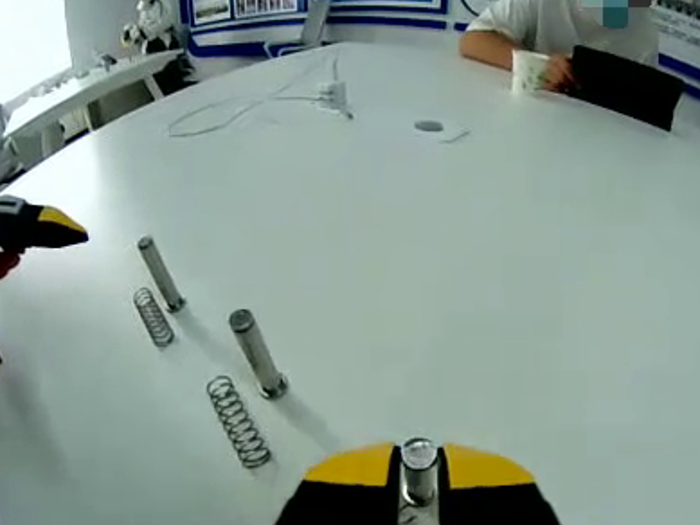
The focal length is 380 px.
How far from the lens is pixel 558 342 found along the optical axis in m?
0.200

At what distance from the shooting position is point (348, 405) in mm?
187

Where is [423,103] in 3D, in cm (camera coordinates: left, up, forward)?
(-10.7, 24.9, 54.7)

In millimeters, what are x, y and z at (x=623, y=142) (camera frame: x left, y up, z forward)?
(-400, 186, 438)

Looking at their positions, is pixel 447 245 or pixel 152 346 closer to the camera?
pixel 152 346

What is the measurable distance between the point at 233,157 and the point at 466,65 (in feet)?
2.111

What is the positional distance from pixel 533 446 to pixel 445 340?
0.265 ft

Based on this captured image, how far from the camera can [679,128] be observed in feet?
1.750

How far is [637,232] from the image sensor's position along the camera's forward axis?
27.4 cm

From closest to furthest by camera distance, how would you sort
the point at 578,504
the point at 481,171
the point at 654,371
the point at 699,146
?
1. the point at 578,504
2. the point at 654,371
3. the point at 481,171
4. the point at 699,146

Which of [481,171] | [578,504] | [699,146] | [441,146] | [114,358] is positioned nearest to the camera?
[578,504]

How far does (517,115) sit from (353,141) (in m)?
0.268

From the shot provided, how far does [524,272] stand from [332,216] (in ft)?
0.532

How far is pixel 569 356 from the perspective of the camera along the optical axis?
191 millimetres

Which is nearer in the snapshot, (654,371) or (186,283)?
(654,371)

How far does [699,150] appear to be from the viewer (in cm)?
45.1

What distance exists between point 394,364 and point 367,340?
23mm

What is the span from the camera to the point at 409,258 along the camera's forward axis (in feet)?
0.886

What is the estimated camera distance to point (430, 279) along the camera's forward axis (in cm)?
25.2

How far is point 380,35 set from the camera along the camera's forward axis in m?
2.240

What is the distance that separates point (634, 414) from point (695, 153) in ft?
1.941

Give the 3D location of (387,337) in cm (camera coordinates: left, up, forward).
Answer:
(-2.2, -4.4, 21.9)

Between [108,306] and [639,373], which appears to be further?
[108,306]
